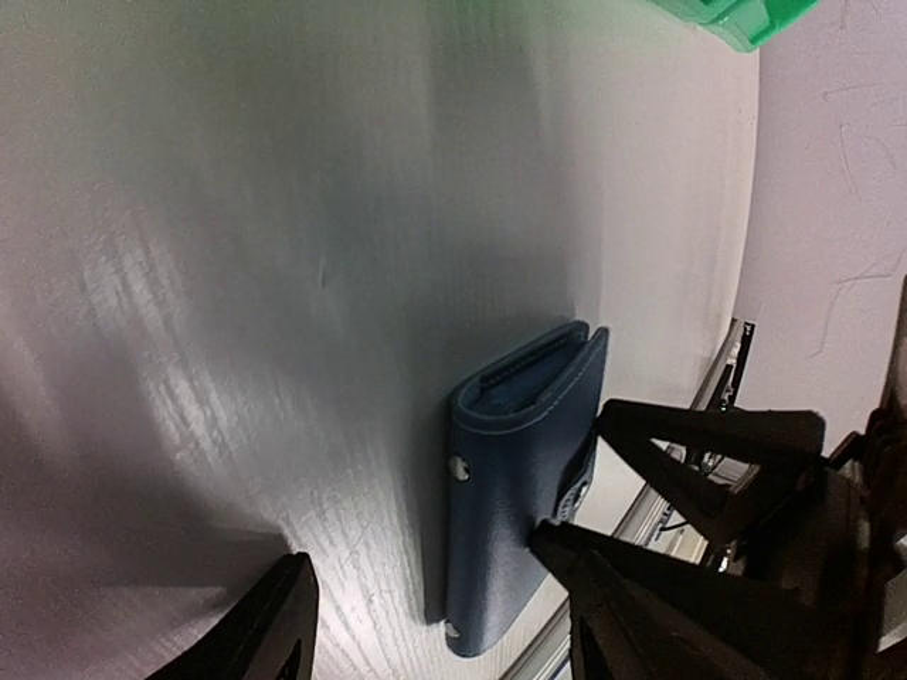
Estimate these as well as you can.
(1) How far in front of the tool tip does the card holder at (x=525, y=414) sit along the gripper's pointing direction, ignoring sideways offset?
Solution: 2.9 cm
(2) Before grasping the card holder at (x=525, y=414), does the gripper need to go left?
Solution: no
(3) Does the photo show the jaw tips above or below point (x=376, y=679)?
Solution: above
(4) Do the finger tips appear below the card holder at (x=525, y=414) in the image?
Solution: yes
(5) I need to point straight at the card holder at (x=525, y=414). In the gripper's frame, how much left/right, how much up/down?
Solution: right 2.0 cm, then up 2.3 cm
